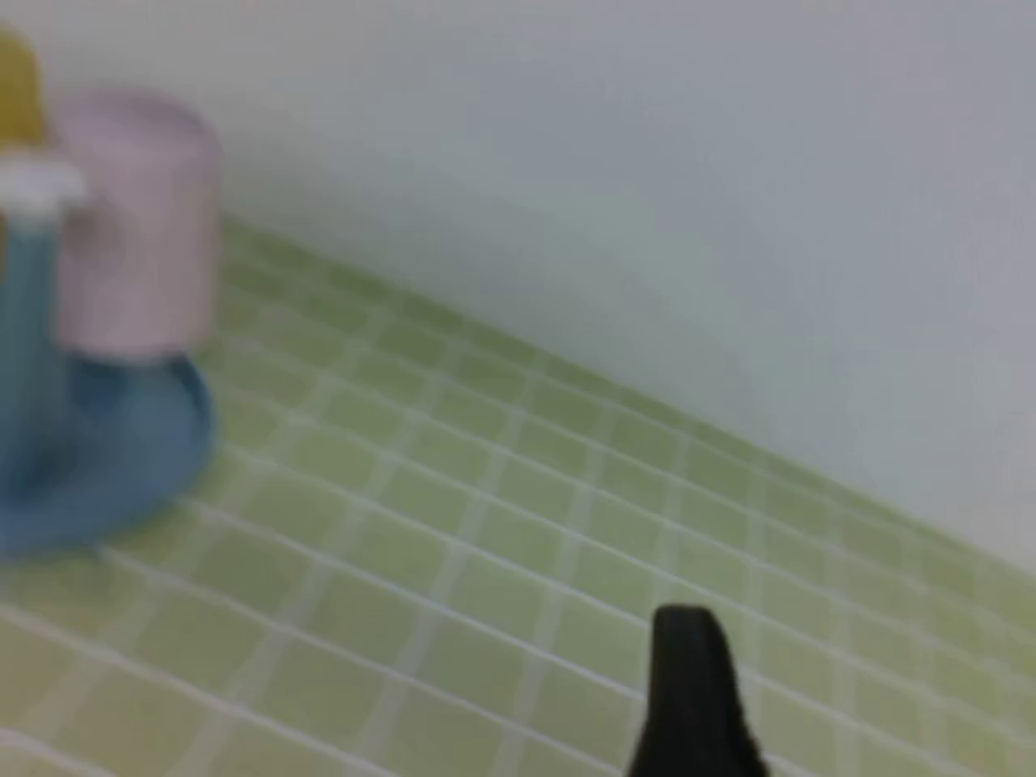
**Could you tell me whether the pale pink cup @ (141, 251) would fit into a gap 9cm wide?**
yes

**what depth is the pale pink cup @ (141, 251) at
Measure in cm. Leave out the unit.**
35.4

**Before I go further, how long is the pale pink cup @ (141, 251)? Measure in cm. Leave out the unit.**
9.9

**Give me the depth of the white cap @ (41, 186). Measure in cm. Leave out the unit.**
30.4

